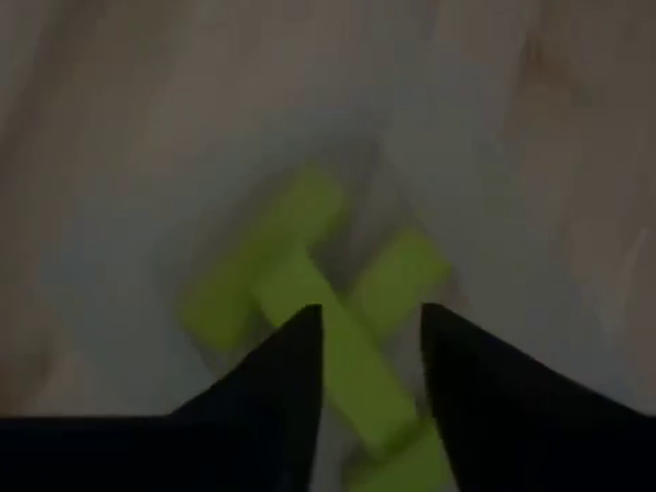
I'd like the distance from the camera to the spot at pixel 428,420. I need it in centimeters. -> About 18 centimeters.
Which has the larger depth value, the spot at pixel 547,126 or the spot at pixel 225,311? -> The spot at pixel 547,126.
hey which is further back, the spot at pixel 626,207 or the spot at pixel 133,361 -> The spot at pixel 626,207.
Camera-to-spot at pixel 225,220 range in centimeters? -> About 18 centimeters.
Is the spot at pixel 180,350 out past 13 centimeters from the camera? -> Yes.
